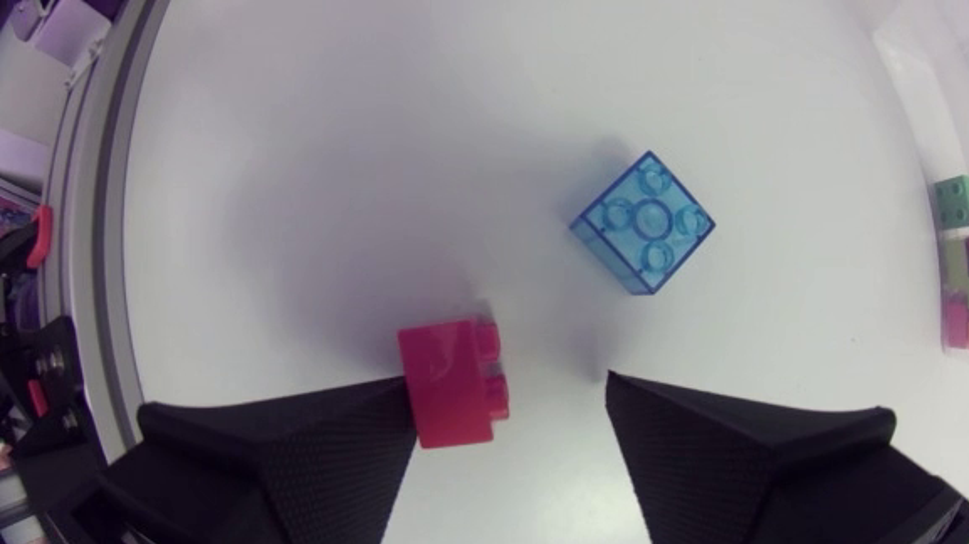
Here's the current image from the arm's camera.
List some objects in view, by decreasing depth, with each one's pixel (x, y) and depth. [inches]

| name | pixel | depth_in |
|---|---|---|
| translucent blue toy brick | [645, 225] | 4.1 |
| pink toy brick | [455, 398] | 3.6 |

